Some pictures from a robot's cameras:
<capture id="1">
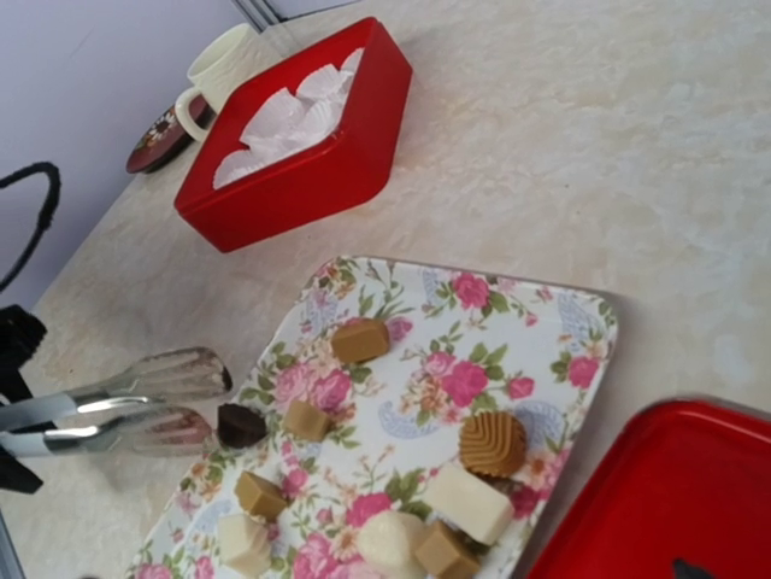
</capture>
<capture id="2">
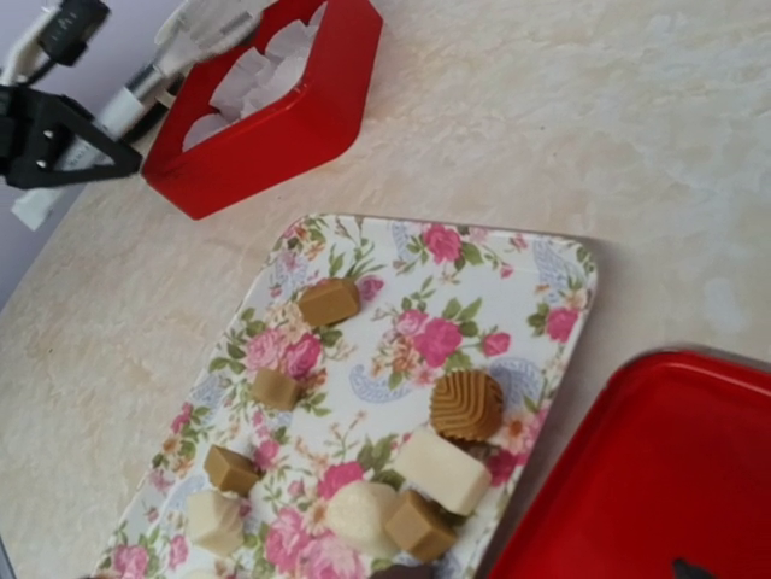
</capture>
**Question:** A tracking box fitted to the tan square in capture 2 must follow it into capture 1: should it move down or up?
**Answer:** down

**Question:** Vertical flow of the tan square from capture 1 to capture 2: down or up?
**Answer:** up

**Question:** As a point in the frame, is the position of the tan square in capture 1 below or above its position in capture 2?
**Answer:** below

